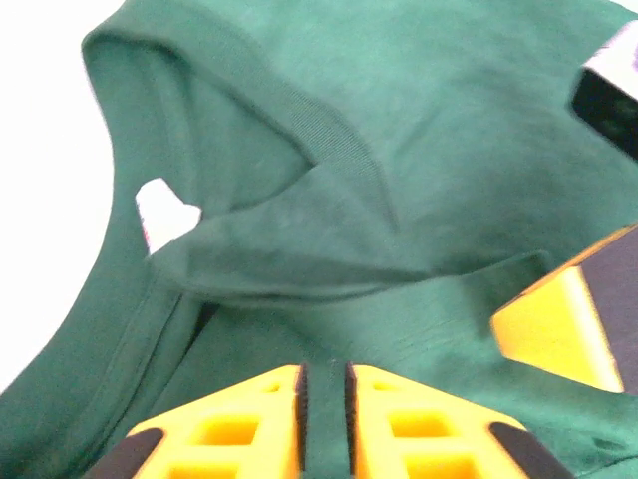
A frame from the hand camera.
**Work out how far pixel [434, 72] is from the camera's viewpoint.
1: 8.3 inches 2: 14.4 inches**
1

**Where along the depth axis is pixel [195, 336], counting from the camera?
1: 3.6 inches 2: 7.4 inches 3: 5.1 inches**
3

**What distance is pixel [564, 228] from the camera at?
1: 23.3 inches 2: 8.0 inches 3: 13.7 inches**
2

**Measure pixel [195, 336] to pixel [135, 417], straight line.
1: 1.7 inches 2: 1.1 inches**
2

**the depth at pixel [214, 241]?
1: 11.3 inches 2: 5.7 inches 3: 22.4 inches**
2

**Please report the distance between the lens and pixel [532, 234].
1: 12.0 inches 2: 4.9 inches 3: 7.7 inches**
3

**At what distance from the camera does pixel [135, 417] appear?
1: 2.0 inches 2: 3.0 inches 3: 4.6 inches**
3

